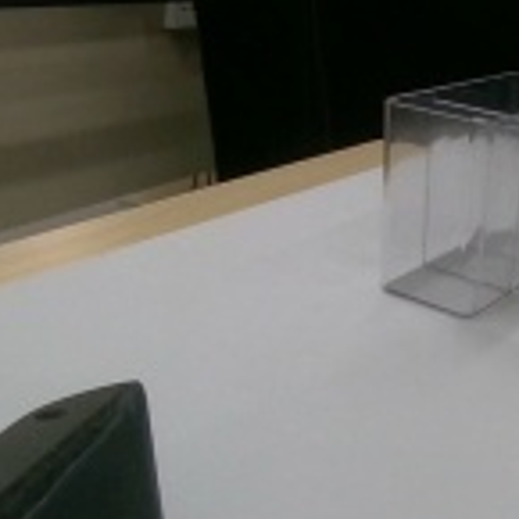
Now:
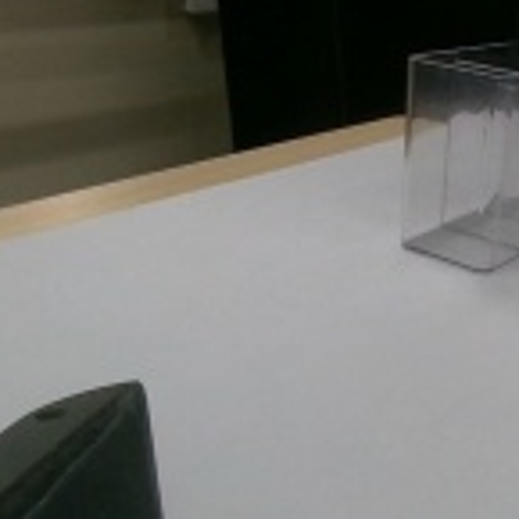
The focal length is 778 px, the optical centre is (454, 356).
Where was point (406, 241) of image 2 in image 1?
[386, 284]
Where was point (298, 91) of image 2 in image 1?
[281, 108]
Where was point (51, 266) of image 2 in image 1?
[20, 319]
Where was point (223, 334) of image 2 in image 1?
[197, 392]
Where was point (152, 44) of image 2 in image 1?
[132, 62]
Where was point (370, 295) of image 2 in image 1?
[350, 343]
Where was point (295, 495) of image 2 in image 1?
out of view
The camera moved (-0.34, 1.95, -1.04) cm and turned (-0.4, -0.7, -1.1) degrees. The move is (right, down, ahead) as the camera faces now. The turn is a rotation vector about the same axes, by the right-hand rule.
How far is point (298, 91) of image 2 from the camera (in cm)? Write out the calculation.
Match in image 1: (281, 108)
Lens distortion: small
Without the rotation = (281, 108) rotated by (0.4, 0.7, 1.1) degrees = (295, 99)
Parallax in y = 99 - 91 = 8 px, too small to triangulate
Depth ≈ 142.4 cm
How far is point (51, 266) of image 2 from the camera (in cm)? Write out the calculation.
Match in image 1: (20, 319)
Lens distortion: small
Without the rotation = (20, 319) rotated by (0.4, 0.7, 1.1) degrees = (33, 306)
Parallax in y = 306 - 266 = 40 px
Pixels from centre = 306 - 356 = -50 px
Depth = (focal length × move down - pixels from centre × move ahead) / parallax = (778 × 1.95 - (-50) × (-1.04)) / 40 = (1517.1 - 52) / 40 = 1465.1 / 40 = 36.6 cm
